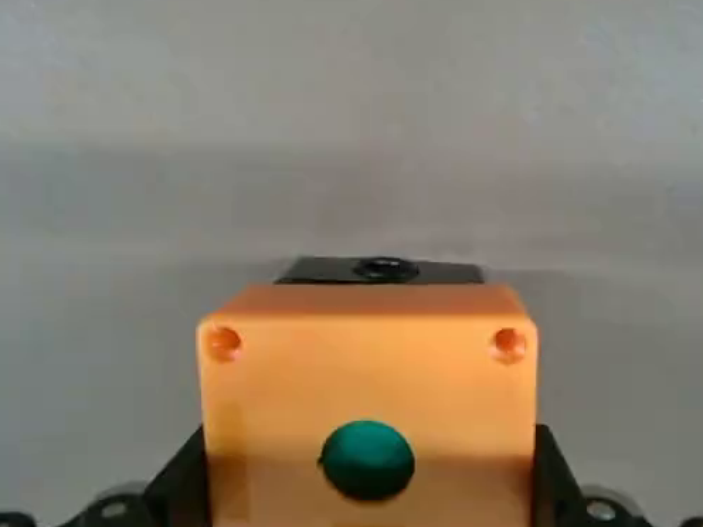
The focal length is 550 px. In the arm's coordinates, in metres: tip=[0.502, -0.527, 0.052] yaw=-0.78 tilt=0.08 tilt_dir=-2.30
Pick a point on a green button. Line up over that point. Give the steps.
Green button: pixel (364, 459)
Going straight down, the gripper lands at: (378, 436)
Gap right in the picture ≈ -0.001 m
Gap up in the picture ≈ 0.008 m (measured in the arm's xy plane; from this camera angle, the point appears below the landing spot)
Picture right, in the arm's axes = (cos(yaw), sin(yaw)) = (cos(-0.78), sin(-0.78)) = (0.711, -0.703)
Picture up, in the arm's axes = (-sin(yaw), cos(yaw)) = (0.703, 0.711)
Move = gap right * picture right + gap up * picture up = -0.001 * (0.711, -0.703) + 0.008 * (0.703, 0.711) = (0.005, 0.006) m
Target = tip + move = (0.502, -0.527) + (0.005, 0.006) = (0.507, -0.521) m
Distance to move = sqrt(0.005^2 + 0.006^2) = 0.008 m
Already lined up (within 0.02 m)? 0.008 < 0.02, so yes
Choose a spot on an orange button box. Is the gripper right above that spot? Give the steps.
Orange button box: pixel (367, 378)
Going straight down, the gripper lands at: (378, 436)
Gap right in the picture ≈ -0.001 m
Gap up in the picture ≈ 0.029 m
Picture right, in the arm's axes = (cos(yaw), sin(yaw)) = (cos(-0.78), sin(-0.78)) = (0.711, -0.703)
Picture up, in the arm's axes = (-sin(yaw), cos(yaw)) = (0.703, 0.711)
Move = gap right * picture right + gap up * picture up = -0.001 * (0.711, -0.703) + 0.029 * (0.703, 0.711) = (0.020, 0.021) m
Target = tip + move = (0.502, -0.527) + (0.020, 0.021) = (0.522, -0.506) m
Distance to move = sqrt(0.020^2 + 0.021^2) = 0.029 m
Lined up (within 0.02 m)? 0.029 >= 0.02, so no
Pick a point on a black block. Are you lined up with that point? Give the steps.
Black block: pixel (379, 271)
Going straight down, the gripper lands at: (378, 436)
Gap right in the picture ≈ -0.001 m
Gap up in the picture ≈ 0.040 m
Picture right, in the arm's axes = (cos(yaw), sin(yaw)) = (cos(-0.78), sin(-0.78)) = (0.711, -0.703)
Picture up, in the arm's axes = (-sin(yaw), cos(yaw)) = (0.703, 0.711)
Move = gap right * picture right + gap up * picture up = -0.001 * (0.711, -0.703) + 0.040 * (0.703, 0.711) = (0.027, 0.029) m
Target = tip + move = (0.502, -0.527) + (0.027, 0.029) = (0.529, -0.498) m
Distance to move = sqrt(0.027^2 + 0.029^2) = 0.040 m
Lined up (within 0.02 m)? 0.040 >= 0.02, so no
